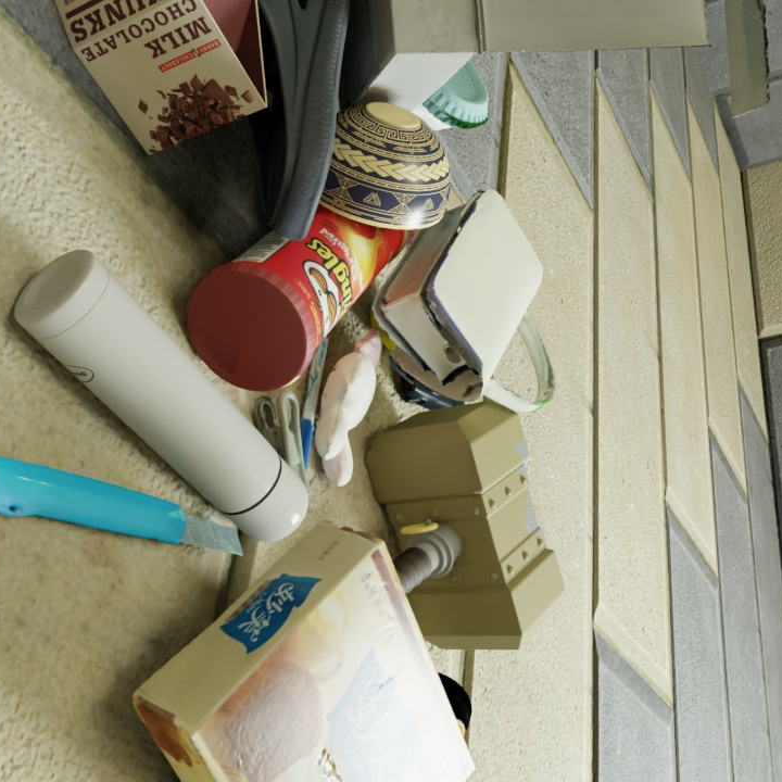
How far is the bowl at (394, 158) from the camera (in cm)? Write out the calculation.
Edge pixels: (326, 178), (451, 177)
Physical size across the view ≈ 9.0 cm
Size in pixels = √((451 - 326)² + (178 - 177)²) = 125 px
Focal length ≈ 1000 px
Depth = focal length × physical size / size in pixels = 1000 × 9.0 / 125 = 72.0 cm
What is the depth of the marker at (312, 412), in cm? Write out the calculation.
Edge pixels: (327, 336), (306, 472)
Physical size across the view ≈ 10.2 cm
Size in pixels = √((327 - 306)² + (472 - 336)²) = 138 px
Depth = focal length × physical size / size in pixels = 1000 × 10.2 / 138 = 73.9 cm
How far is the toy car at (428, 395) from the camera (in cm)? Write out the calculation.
Edge pixels: (392, 367), (459, 405)
Physical size across the view ≈ 7.0 cm
Size in pixels = √((459 - 392)² + (405 - 367)²) = 77 px
Depth = focal length × physical size / size in pixels = 1000 × 7.0 / 77 = 90.9 cm
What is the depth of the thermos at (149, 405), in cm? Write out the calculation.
Edge pixels: (37, 272), (294, 529)
Physical size across the view ≈ 21.2 cm
Size in pixels = √((294 - 37)² + (529 - 272)²) = 363 px
Depth = focal length × physical size / size in pixels = 1000 × 21.2 / 363 = 58.4 cm
